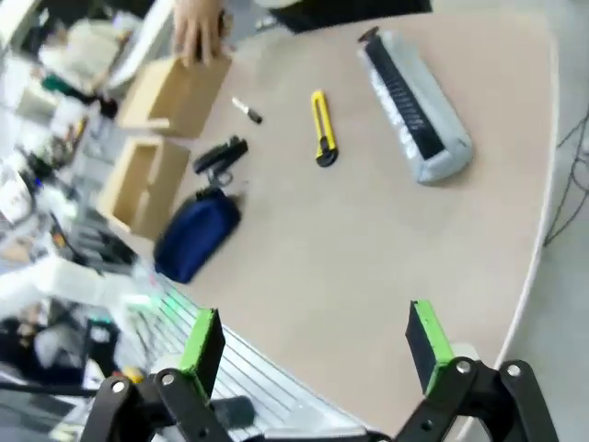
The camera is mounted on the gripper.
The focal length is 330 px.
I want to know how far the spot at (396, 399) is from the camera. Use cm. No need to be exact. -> Close to 35 cm.
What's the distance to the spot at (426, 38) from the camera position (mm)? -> Somewhere near 436 mm.
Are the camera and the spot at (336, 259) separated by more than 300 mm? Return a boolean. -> true
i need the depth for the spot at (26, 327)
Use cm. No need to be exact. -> Maybe 199 cm.
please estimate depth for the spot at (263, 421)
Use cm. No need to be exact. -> Depth: 62 cm.
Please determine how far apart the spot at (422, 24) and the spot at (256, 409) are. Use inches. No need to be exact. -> About 31 in.
